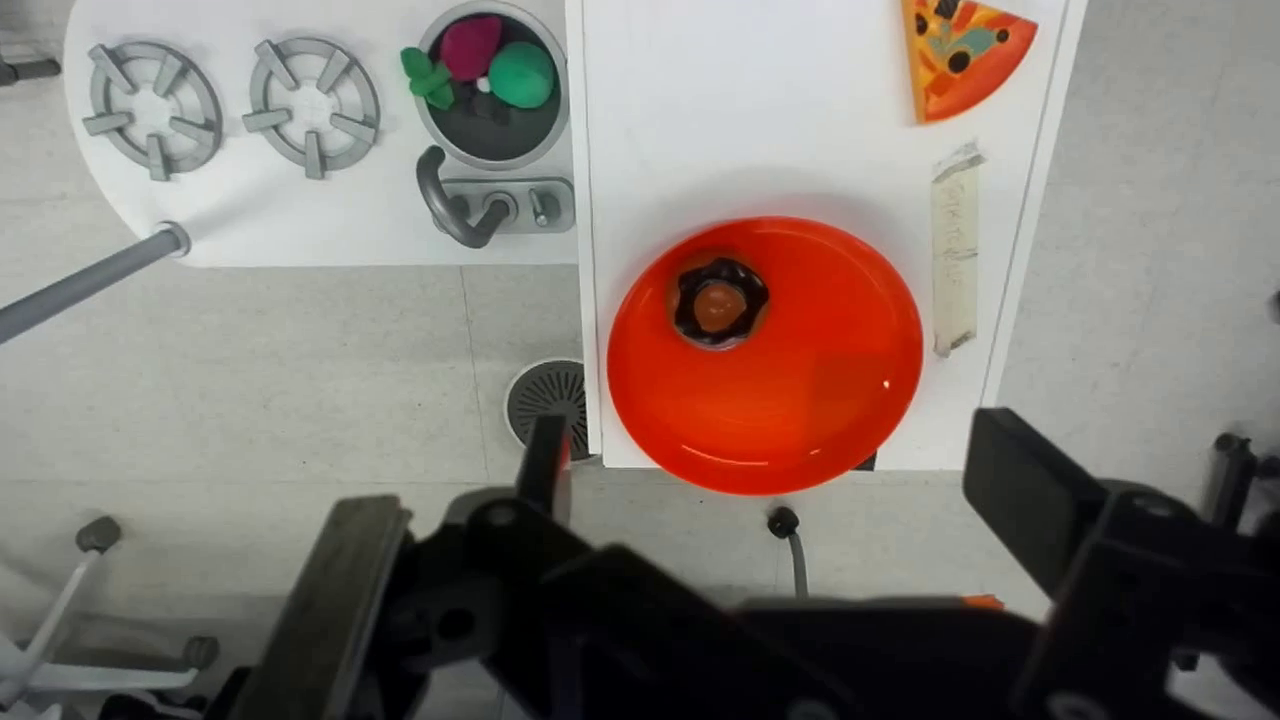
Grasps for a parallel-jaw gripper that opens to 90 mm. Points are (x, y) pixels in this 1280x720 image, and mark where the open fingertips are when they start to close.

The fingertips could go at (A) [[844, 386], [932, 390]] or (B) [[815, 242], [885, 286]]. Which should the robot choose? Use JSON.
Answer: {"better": "A", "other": "too_narrow"}

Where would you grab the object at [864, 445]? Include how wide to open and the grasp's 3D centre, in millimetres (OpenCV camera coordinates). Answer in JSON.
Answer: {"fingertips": [[688, 215], [746, 347]], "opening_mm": 89, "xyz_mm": [47, -45, 430]}

